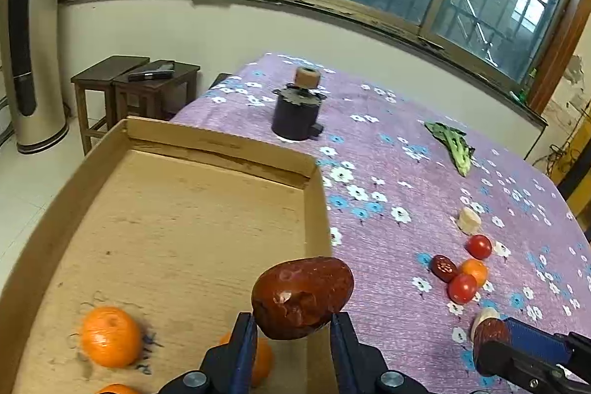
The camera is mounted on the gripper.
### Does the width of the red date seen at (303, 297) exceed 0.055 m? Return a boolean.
false

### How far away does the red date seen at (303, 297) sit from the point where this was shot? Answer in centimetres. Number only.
11.0

